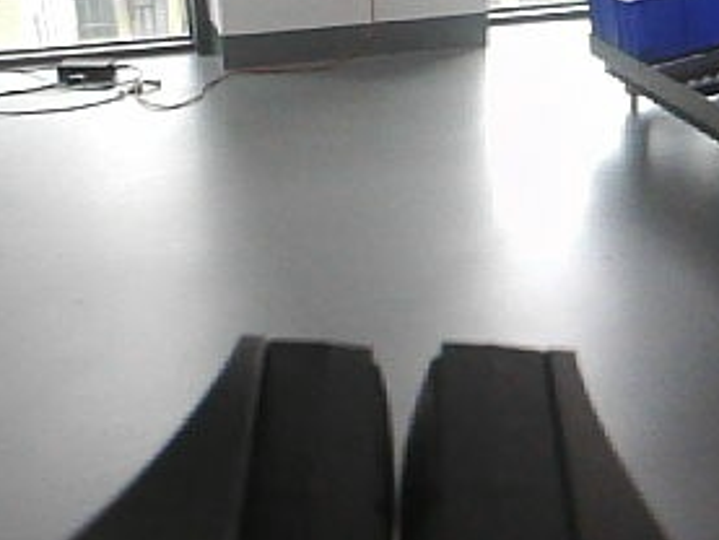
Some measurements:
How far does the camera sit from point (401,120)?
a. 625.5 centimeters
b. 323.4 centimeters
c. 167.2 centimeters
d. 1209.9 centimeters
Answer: b. 323.4 centimeters
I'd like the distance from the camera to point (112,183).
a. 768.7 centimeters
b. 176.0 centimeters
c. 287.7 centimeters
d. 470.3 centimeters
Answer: c. 287.7 centimeters
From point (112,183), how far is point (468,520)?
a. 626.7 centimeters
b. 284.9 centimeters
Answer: b. 284.9 centimeters
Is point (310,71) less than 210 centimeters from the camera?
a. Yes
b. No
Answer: b. No
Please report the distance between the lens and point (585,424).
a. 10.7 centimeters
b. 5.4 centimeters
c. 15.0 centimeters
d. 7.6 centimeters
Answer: a. 10.7 centimeters
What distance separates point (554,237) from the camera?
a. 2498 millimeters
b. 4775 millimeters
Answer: a. 2498 millimeters
